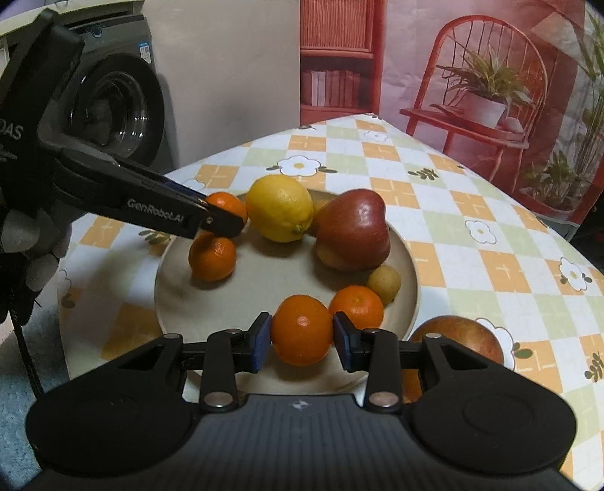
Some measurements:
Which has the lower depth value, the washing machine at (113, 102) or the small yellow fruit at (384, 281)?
the small yellow fruit

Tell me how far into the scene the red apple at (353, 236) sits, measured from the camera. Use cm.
18.5 cm

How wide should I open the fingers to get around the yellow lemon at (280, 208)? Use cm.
5.8 cm

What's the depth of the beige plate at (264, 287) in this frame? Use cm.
21.1 cm

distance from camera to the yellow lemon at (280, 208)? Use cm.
20.9 cm

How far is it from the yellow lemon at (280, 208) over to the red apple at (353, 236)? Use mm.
60 mm

